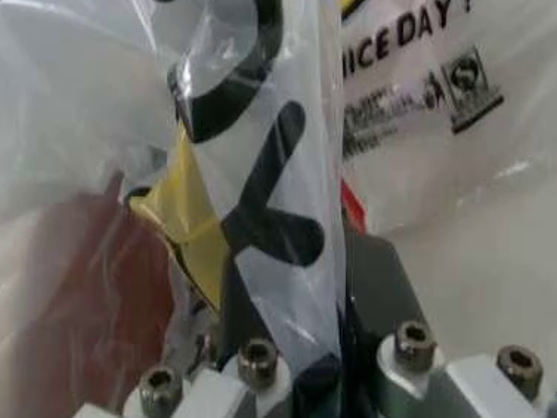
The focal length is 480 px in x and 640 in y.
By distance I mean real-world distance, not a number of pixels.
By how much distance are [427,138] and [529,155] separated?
73mm

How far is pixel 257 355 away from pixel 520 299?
390mm

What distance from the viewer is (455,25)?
0.34 m

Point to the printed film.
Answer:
[265,152]

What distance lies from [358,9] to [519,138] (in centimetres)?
13.7

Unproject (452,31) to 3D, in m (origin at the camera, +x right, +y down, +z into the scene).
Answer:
(0.119, -0.091, 0.342)

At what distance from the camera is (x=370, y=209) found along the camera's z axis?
42.6 centimetres

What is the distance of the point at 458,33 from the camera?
341 mm

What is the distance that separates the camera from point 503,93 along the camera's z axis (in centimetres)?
35.1

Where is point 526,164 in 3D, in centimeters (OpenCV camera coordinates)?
(18.4, -2.4, 37.1)

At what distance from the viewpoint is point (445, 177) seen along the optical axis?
391mm

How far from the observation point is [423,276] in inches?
17.29

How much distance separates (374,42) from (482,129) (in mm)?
93

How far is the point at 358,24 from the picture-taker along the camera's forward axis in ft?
1.19

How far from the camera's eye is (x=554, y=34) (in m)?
0.33
